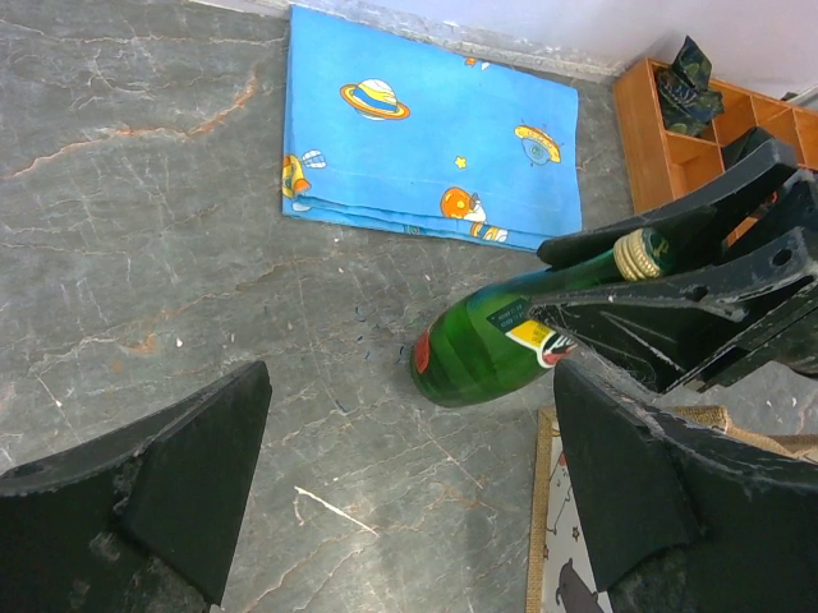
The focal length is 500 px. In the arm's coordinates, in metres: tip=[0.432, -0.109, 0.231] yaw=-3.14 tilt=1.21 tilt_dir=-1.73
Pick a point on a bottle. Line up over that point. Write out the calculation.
Bottle: at (483, 350)
Going straight down, the gripper lands at: (284, 419)
Gap right in the image: about 0.091 m
Gap up in the image: about 0.034 m
Image right, in the arm's axes = (cos(yaw), sin(yaw)) = (cos(-3.14), sin(-3.14)) = (-1.000, -0.002)
Image up, in the arm's axes = (-sin(yaw), cos(yaw)) = (0.002, -1.000)
Move = gap right * image right + gap up * image up = 0.091 * (-1.000, -0.002) + 0.034 * (0.002, -1.000) = (-0.091, -0.034) m
Target = tip + move = (0.432, -0.109) + (-0.091, -0.034) = (0.341, -0.143) m
Distance to move = sqrt((-0.091)^2 + (-0.034)^2) = 0.097 m
Lined up before moving (within 0.02 m)? 0.097 >= 0.02, so no
